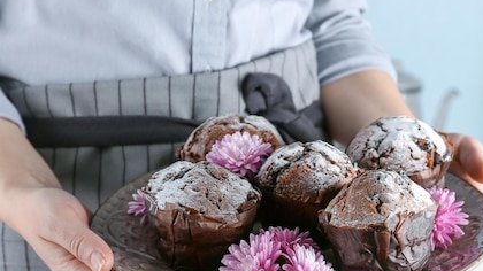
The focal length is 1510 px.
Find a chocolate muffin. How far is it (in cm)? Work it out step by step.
Location: (199, 213)
Edges: (160, 252), (238, 175)
Size in pixels = sqrt((238 - 160)^2 + (252 - 175)^2) = 110 px
Actual size: about 8.6 cm
Depth = focal length * actual size / size in pixels = 1510 * 8.6 / 110 = 118.1 cm
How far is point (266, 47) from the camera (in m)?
1.432
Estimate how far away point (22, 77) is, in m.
1.343
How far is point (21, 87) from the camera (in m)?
1.330
